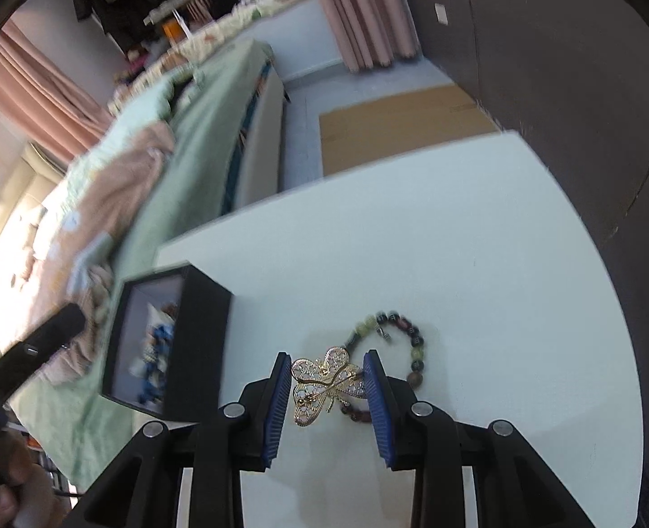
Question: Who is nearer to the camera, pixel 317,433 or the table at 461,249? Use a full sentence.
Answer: For pixel 317,433 versus the table at 461,249, closer to the camera is pixel 317,433.

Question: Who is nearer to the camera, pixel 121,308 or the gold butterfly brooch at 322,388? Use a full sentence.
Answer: For pixel 121,308 versus the gold butterfly brooch at 322,388, closer to the camera is the gold butterfly brooch at 322,388.

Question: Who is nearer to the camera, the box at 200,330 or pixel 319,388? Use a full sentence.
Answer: For the box at 200,330 versus pixel 319,388, closer to the camera is pixel 319,388.

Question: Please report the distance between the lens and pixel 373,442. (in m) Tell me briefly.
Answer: Looking through the camera, pixel 373,442 is about 0.142 metres away.

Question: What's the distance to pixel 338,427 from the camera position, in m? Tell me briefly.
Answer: Pixel 338,427 has a depth from the camera of 0.155 metres.

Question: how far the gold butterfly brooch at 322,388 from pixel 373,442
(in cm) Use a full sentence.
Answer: Taking depth into account, the gold butterfly brooch at 322,388 and pixel 373,442 are 5.6 centimetres apart.

